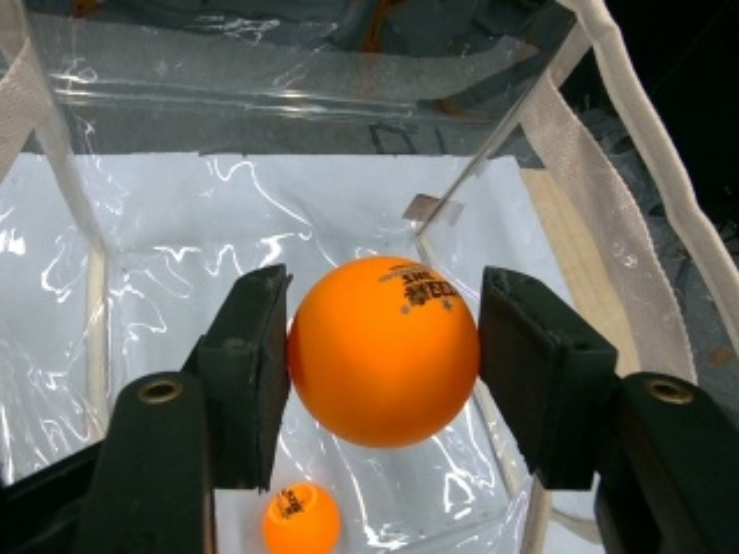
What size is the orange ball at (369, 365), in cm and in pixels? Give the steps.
Real span ≈ 3.2 cm
Edges: (317, 418), (451, 285)
Apparent span = √((451 − 317)² + (418 − 285)²) = 189 px
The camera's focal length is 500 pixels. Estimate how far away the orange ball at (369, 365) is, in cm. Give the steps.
Distance from the camera = focal length × real span ÷ apparent span = 500 × 3.2 ÷ 189 = 8.5 cm
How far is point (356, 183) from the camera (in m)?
0.392
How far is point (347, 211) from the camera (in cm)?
37.7
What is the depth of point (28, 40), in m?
0.157
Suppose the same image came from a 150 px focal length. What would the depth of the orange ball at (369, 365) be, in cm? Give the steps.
Distance from the camera = focal length × real span ÷ apparent span = 150 × 3.2 ÷ 189 = 2.5 cm
